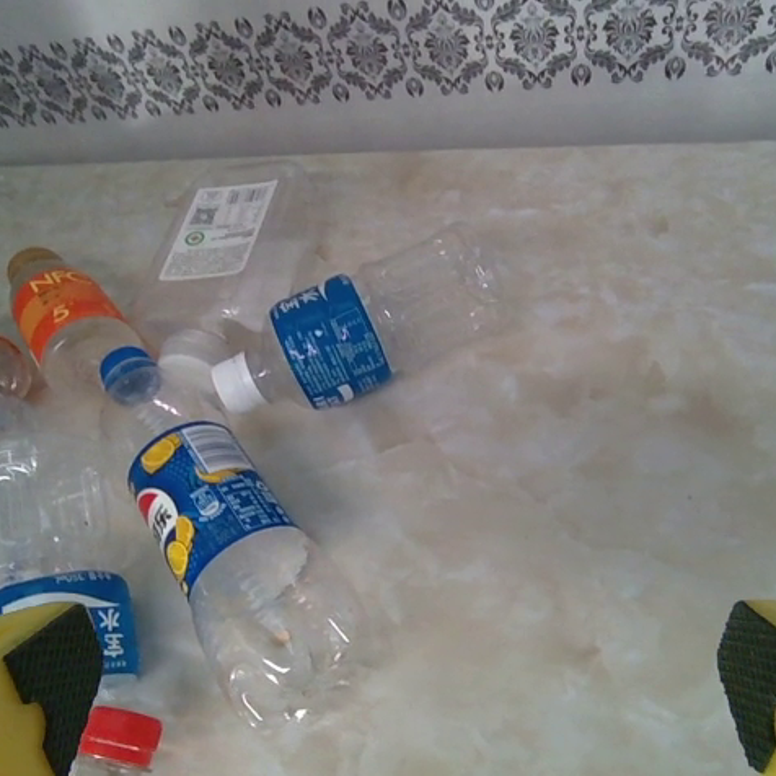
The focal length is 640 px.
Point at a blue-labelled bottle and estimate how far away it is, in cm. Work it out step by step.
Pixel: (336, 339)
Endpoints: (219, 394), (496, 268)
Apparent size = sqrt((496 - 219)^2 + (394 - 268)^2) = 304 px
True size ≈ 16.0 cm
Depth = focal length * true size / apparent size = 640 * 16.0 / 304 = 33.7 cm
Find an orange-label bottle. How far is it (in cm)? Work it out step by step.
Pixel: (57, 295)
Endpoints: (20, 328), (99, 285)
Apparent size = sqrt((99 - 20)^2 + (328 - 285)^2) = 90 px
True size ≈ 5.3 cm
Depth = focal length * true size / apparent size = 640 * 5.3 / 90 = 37.7 cm
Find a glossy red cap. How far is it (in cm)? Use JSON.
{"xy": [123, 736], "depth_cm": 24.6}
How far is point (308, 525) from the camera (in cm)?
32.7
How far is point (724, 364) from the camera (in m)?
0.326
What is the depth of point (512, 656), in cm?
26.9
